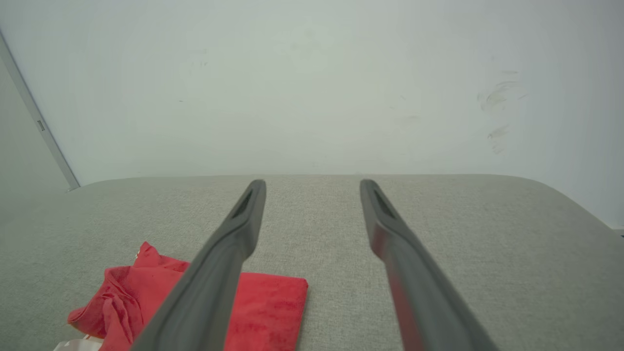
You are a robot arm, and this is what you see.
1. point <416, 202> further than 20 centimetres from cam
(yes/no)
Yes.
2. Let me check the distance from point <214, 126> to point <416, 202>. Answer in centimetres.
Straight line: 60.7 centimetres.
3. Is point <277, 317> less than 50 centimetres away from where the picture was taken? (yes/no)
Yes.
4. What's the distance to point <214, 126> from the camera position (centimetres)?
Around 72.6 centimetres.
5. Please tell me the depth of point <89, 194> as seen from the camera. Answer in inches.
Roughly 21.5 inches from the viewpoint.
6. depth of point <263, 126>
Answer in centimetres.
Estimated at 69.5 centimetres.
